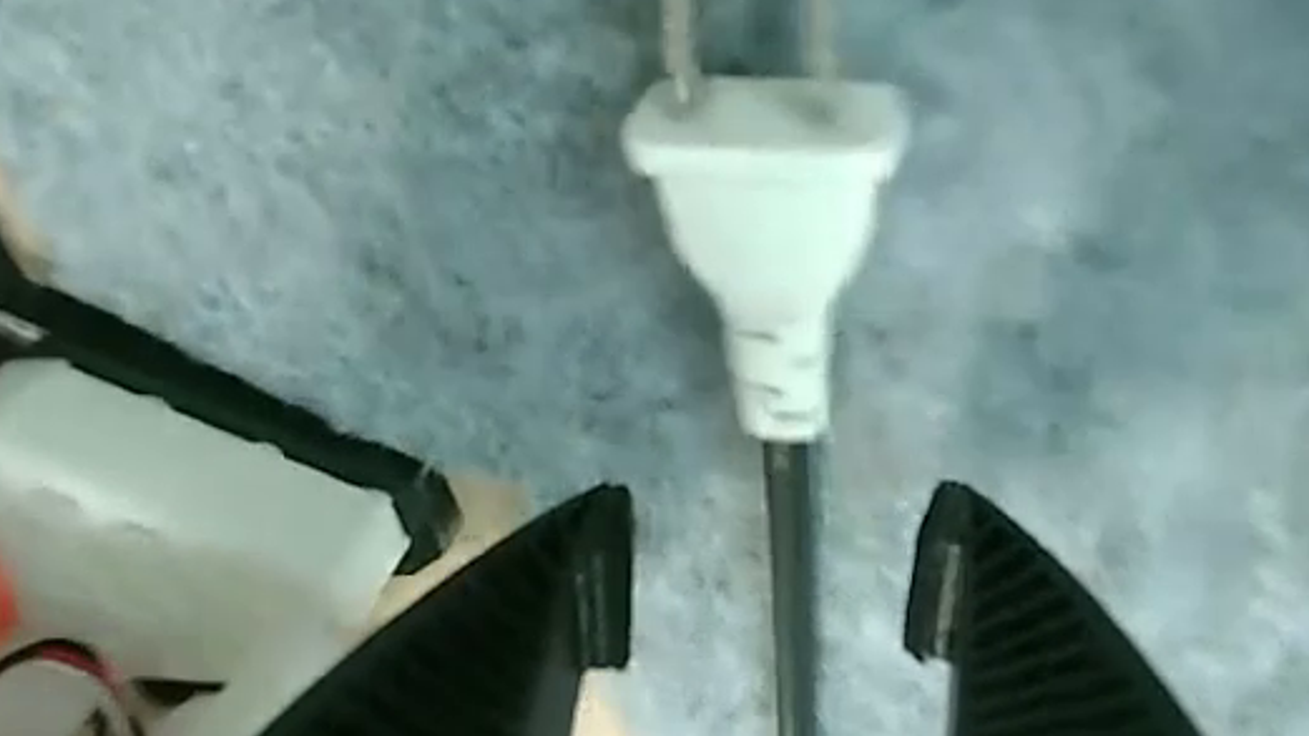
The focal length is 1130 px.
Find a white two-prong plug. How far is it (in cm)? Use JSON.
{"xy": [767, 169], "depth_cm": 10.0}
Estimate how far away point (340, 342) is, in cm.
13.5
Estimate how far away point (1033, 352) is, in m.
0.116
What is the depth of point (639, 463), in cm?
13.5
